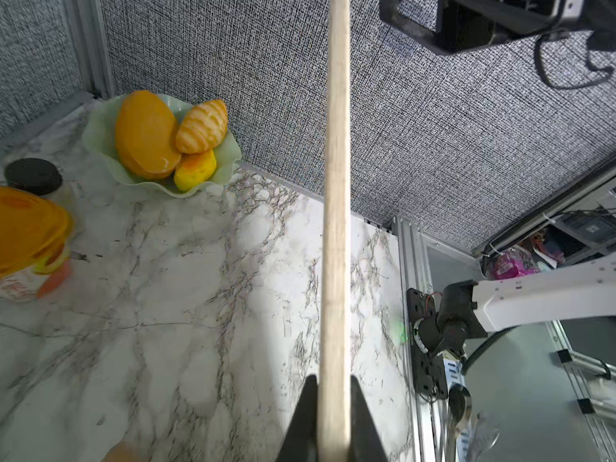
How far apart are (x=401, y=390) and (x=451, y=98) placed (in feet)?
1.672

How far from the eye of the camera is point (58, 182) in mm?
311

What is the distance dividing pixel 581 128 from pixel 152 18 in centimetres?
82.2

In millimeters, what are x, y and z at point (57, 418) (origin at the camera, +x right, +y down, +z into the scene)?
(-253, 178, 282)

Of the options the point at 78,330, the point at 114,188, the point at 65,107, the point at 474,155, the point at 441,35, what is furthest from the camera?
the point at 474,155

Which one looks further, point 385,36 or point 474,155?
point 474,155

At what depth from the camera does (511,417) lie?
497mm

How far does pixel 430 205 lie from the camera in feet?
2.193

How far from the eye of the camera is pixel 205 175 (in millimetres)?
476

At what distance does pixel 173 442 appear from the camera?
0.992 ft

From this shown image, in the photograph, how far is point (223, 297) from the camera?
0.414 metres

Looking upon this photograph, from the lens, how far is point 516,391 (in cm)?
54.0

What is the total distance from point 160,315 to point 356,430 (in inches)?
14.74

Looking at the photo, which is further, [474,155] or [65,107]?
[474,155]

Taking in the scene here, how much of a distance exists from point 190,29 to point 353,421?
0.610 meters

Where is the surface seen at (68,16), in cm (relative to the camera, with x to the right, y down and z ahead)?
(-40.4, -34.0, 48.8)

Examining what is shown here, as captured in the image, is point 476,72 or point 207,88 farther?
point 207,88

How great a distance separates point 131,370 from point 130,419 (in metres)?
0.048

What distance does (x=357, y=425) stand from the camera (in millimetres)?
65

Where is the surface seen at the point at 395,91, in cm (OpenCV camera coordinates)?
(16.8, -25.0, 50.3)

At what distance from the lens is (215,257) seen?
1.462 ft

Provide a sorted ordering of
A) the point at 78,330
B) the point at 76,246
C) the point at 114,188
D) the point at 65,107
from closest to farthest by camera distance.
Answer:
the point at 78,330, the point at 76,246, the point at 114,188, the point at 65,107

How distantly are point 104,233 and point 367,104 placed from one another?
19.39 inches
